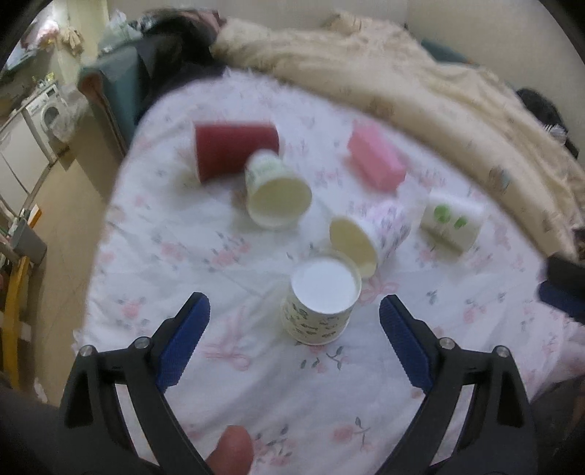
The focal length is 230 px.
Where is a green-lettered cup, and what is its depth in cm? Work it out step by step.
Pixel: (274, 193)
Endpoints: (249, 216), (292, 169)
Apparent size = √((292 - 249)² + (216 - 169)²) = 64 px
Real size ≈ 6.7 cm
Depth = focal length · real size / apparent size = 230 · 6.7 / 64 = 24.1 cm
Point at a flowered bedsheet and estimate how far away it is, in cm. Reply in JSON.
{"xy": [182, 263], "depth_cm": 22.9}
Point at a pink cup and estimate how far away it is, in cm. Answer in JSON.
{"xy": [376, 160], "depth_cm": 29.6}
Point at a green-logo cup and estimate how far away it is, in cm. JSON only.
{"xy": [451, 223], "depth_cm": 23.3}
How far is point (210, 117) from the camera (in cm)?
39.2
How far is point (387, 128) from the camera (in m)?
0.40
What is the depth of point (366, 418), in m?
0.15
